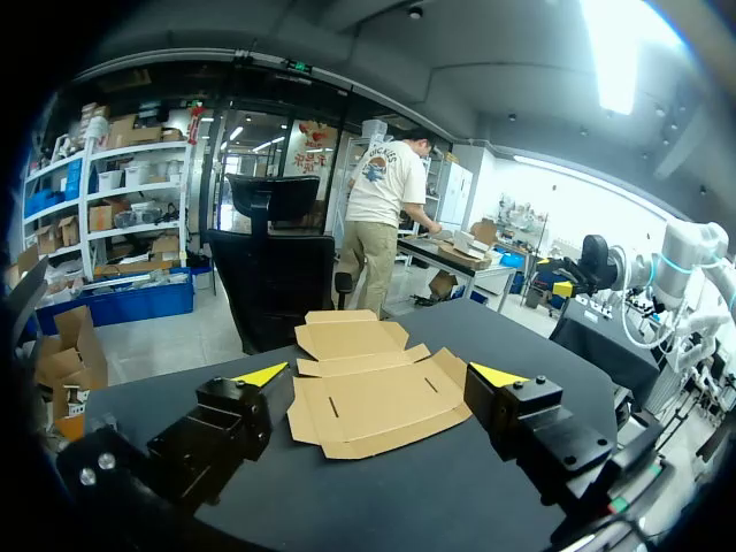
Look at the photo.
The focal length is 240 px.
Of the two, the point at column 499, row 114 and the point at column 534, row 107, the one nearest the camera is the point at column 534, row 107.
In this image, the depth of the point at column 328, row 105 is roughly 2.5 meters.
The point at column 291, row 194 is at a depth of 0.7 meters.
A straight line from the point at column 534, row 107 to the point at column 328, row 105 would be 3.2 meters long.
